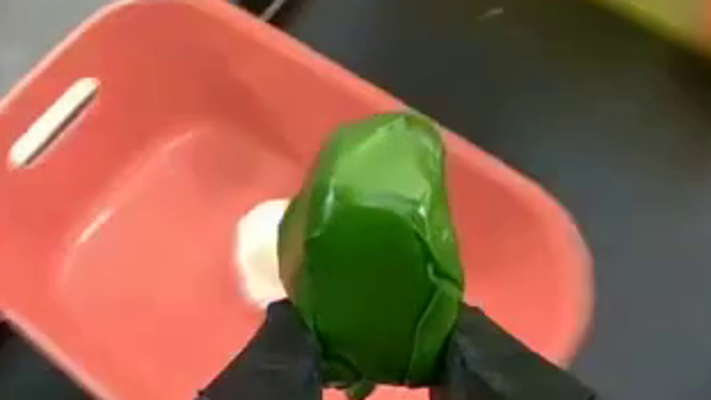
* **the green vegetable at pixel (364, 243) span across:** 2.2 cm
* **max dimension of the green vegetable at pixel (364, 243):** 3.3 cm
